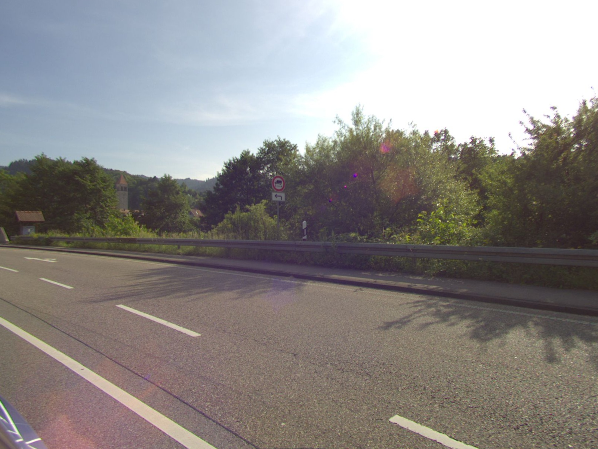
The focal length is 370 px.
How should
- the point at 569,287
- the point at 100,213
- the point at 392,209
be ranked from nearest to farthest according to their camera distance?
1. the point at 569,287
2. the point at 392,209
3. the point at 100,213

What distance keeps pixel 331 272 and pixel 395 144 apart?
6437 mm

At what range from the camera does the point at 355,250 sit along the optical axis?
10615 mm

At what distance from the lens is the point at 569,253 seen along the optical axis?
23.1 ft

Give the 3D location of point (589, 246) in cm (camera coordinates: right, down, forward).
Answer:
(623, 46, 800)

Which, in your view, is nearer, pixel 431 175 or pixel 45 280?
pixel 45 280

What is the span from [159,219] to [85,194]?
12.8 m

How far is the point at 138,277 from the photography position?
11.2 m

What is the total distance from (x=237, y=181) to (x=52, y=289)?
31.8 metres

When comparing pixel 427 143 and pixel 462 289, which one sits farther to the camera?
pixel 427 143

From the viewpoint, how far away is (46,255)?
21.5m

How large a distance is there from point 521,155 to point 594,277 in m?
5.33

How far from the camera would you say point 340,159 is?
15145 mm

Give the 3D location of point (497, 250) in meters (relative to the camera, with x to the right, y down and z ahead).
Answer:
(4.22, 0.53, 7.92)

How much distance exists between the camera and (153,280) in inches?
404

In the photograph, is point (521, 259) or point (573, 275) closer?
point (573, 275)

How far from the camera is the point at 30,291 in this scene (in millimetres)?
9060

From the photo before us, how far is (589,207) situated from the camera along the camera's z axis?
802 cm

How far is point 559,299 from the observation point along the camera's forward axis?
242 inches

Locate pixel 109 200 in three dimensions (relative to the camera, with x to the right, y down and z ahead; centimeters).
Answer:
(-2503, -307, 4914)

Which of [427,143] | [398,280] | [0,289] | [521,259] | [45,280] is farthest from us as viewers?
[427,143]

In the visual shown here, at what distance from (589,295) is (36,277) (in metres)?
14.0

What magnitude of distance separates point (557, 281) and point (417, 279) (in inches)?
106
